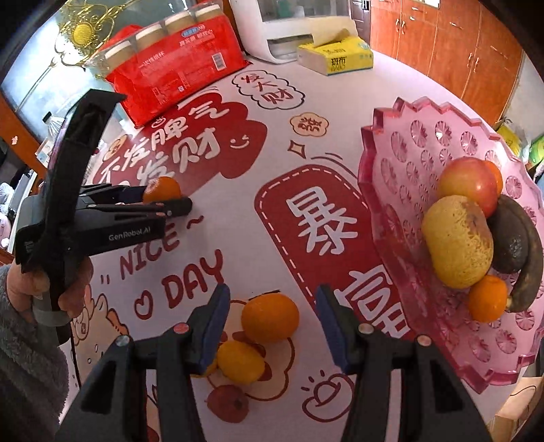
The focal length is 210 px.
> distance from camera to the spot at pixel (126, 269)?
roughly 0.197 meters
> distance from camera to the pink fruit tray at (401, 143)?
roughly 0.153 meters
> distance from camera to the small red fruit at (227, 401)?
roughly 0.111 meters
